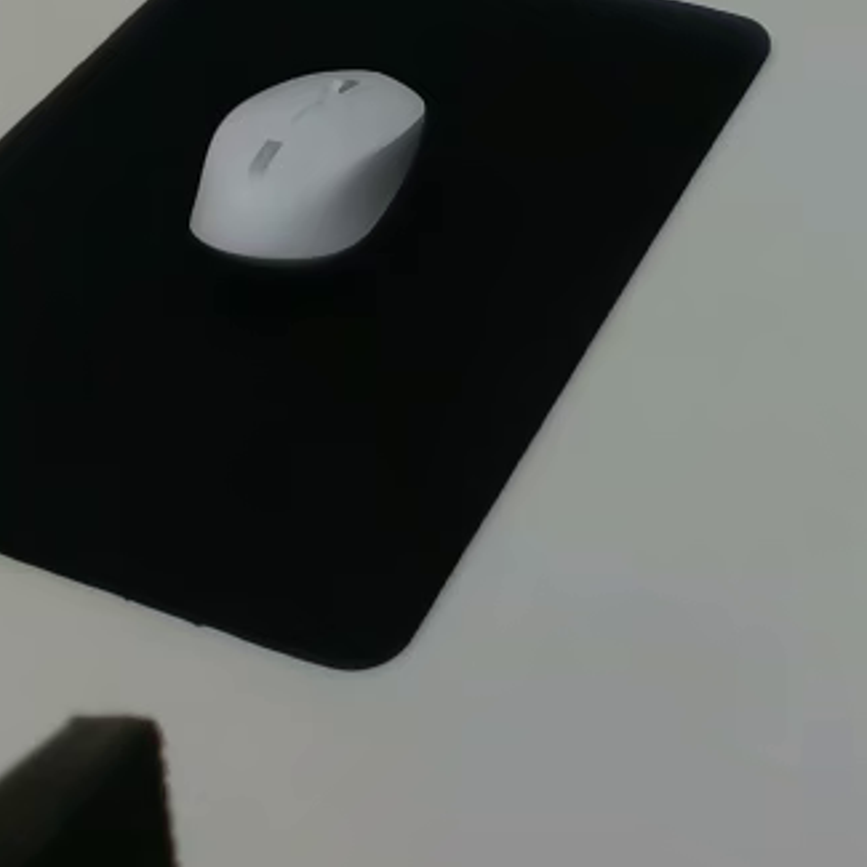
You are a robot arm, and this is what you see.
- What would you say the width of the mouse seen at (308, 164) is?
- 6.2 centimeters
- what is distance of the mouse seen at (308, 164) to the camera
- 53.0 centimeters
